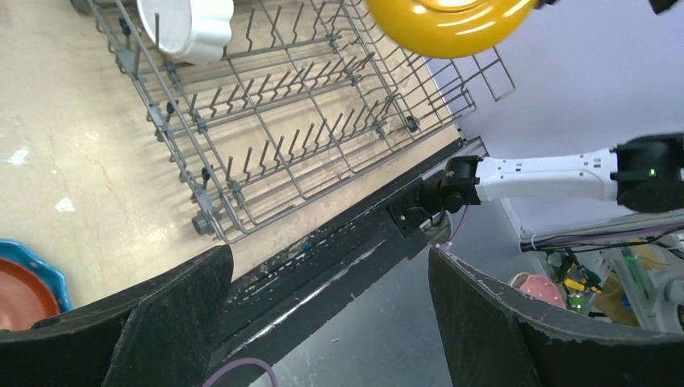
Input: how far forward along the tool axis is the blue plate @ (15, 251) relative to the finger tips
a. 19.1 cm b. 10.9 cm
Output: b
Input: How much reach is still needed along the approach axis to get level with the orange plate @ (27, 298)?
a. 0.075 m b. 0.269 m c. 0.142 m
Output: a
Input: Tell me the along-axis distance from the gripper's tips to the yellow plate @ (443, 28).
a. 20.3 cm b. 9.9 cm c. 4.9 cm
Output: a
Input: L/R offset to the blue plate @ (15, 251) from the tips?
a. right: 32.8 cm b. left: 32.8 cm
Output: b
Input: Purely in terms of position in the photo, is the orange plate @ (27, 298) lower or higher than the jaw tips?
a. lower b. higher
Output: a
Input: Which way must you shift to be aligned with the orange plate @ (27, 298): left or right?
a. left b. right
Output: a
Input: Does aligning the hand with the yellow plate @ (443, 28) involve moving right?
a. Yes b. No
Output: a
